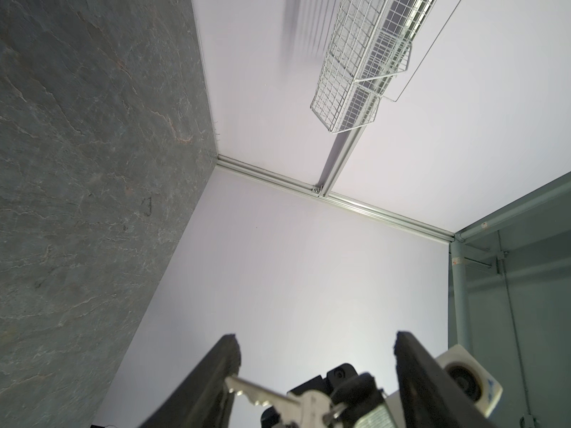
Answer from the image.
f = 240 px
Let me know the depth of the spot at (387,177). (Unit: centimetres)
74
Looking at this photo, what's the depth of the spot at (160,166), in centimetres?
51
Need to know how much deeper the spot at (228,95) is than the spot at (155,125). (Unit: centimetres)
20
